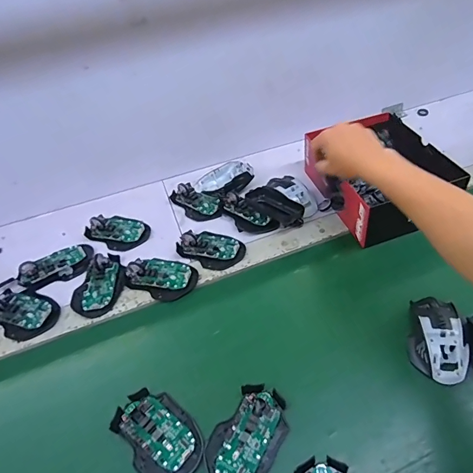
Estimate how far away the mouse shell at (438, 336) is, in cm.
49.0
